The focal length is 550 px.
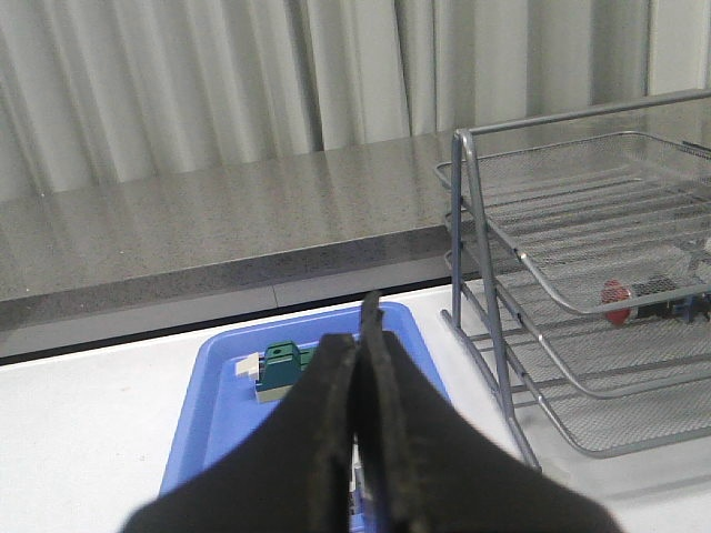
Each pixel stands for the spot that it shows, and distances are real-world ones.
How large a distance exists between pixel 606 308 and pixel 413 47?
0.916m

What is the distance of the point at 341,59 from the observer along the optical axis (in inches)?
46.10

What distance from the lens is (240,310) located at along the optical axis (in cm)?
74.7

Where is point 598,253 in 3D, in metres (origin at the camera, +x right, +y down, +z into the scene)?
(0.207, 0.008, 0.473)

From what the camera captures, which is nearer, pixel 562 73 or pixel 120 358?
pixel 120 358

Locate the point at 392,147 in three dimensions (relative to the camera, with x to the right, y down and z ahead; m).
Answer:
(0.077, -0.207, 1.166)

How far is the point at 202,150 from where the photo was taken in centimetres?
117.6

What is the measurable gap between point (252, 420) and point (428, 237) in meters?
0.329

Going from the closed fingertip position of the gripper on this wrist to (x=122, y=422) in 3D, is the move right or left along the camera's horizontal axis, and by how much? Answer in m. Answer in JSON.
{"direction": "left", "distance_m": 0.247}

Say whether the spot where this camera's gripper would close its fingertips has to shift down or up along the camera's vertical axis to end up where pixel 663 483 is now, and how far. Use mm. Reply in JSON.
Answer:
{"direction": "down", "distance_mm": 154}

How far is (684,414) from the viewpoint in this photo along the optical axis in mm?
474

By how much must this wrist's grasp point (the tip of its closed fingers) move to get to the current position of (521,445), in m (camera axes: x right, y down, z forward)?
(0.142, 0.140, 0.357)

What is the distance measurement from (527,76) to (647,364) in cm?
84.9

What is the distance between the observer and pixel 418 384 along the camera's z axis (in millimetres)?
88

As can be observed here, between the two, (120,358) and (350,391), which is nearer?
(350,391)

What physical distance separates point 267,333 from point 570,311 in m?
0.386

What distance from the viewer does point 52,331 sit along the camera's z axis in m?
0.723

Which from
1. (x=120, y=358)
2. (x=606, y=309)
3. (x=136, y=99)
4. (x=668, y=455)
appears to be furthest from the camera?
(x=136, y=99)

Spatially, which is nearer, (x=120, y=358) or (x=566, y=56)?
(x=120, y=358)

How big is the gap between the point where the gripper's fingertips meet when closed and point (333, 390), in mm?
32

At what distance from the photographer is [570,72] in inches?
49.42

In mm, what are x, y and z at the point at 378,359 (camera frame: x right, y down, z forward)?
(4, 20, 97)

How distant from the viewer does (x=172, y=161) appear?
117.4cm

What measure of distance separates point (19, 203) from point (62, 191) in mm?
85

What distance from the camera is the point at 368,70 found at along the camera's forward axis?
116.9 cm

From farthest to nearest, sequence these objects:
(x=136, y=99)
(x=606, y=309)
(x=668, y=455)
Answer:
(x=136, y=99), (x=668, y=455), (x=606, y=309)

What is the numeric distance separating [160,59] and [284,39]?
24.7cm
